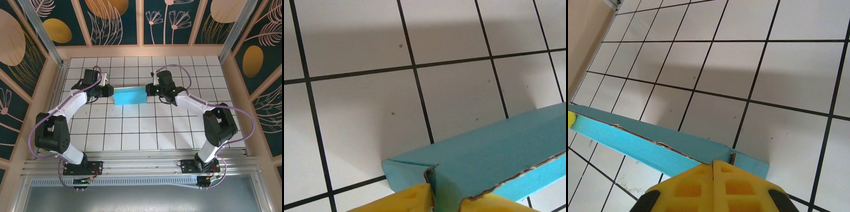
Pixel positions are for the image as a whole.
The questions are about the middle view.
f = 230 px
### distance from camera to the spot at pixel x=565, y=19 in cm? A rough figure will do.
~33 cm

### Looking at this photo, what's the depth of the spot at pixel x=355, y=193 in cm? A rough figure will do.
~20 cm

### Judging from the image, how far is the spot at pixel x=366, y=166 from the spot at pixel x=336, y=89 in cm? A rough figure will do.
~8 cm

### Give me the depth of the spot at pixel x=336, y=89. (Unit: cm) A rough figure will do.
~21 cm

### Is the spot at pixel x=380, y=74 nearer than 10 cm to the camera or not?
no

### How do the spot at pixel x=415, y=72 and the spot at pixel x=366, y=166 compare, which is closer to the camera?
the spot at pixel x=366, y=166

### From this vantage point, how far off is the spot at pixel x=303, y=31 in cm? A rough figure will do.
~21 cm

